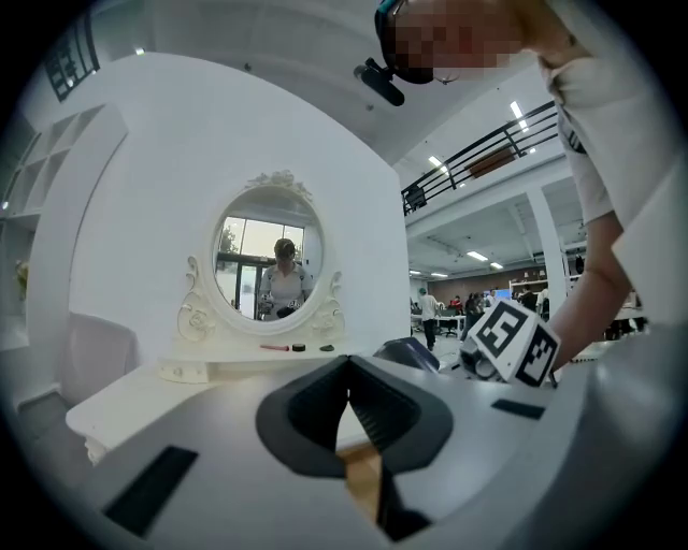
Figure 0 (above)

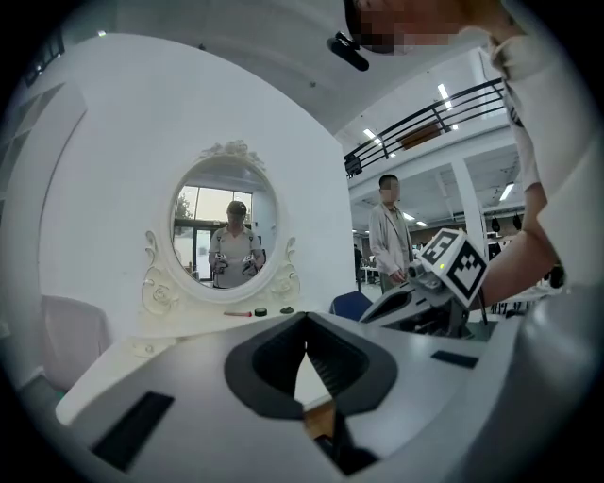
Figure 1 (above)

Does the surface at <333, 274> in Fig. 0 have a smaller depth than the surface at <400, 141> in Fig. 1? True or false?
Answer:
true
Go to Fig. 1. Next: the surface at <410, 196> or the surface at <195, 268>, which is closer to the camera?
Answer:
the surface at <195, 268>
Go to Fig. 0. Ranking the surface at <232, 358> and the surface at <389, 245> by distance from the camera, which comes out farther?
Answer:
the surface at <389, 245>
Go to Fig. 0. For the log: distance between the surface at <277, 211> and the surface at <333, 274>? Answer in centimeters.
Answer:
37.4 cm
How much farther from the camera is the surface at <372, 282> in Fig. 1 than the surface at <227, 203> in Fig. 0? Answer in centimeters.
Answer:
514.2 cm
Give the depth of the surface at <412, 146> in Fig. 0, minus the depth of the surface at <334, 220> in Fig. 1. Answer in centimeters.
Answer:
265.2 cm
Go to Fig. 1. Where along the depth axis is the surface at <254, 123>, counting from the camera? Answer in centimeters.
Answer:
61.1 cm
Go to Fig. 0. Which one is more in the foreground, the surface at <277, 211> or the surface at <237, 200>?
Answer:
the surface at <237, 200>
